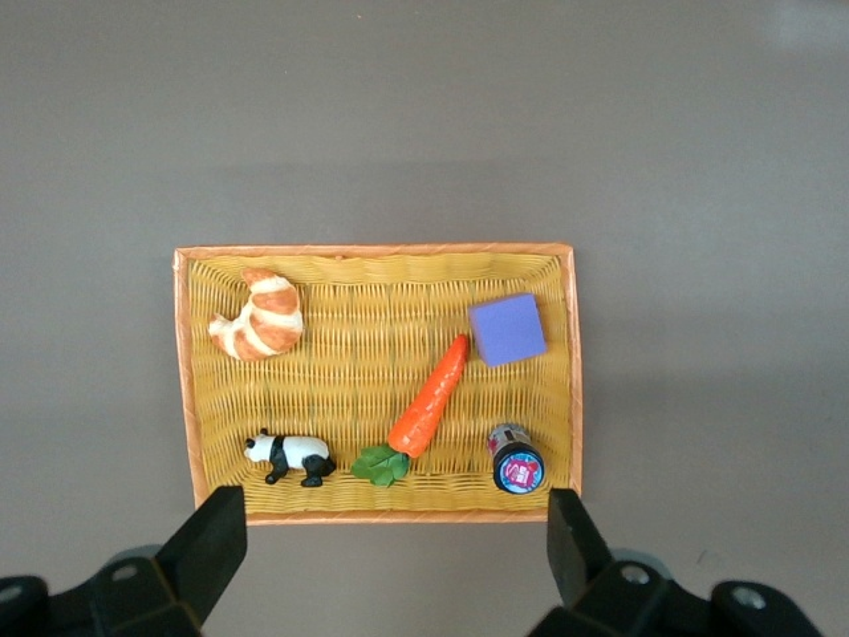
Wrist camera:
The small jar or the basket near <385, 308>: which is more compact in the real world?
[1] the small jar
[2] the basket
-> [1]
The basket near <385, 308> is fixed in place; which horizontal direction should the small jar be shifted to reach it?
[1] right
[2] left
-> [2]
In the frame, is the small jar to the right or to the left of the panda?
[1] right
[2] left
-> [1]
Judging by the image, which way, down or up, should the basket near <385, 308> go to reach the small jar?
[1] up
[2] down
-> [2]
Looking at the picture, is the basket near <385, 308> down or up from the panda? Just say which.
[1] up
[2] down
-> [1]
